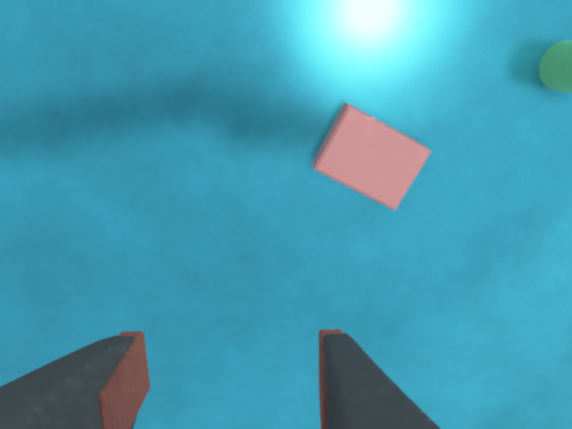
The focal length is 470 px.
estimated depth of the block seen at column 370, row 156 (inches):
8.9
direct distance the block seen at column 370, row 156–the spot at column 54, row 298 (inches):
7.6
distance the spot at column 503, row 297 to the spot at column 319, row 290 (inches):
4.3
